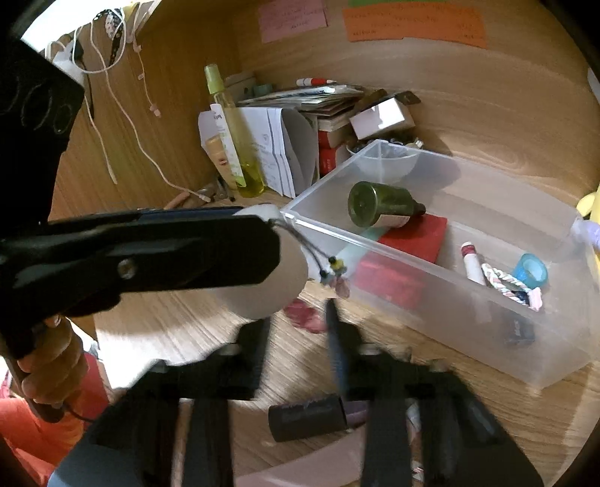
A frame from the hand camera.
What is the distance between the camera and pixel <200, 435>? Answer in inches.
Pixel <200, 435> sits about 1.7 inches away.
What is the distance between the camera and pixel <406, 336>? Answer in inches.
Pixel <406, 336> sits about 6.0 inches away.
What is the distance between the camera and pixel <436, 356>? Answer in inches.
Pixel <436, 356> sits about 5.2 inches away.
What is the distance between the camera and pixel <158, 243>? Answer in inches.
Pixel <158, 243> sits about 1.8 inches away.
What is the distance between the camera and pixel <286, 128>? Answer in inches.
Pixel <286, 128> sits about 9.8 inches away.
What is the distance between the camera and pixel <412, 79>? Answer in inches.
Pixel <412, 79> sits about 9.0 inches away.
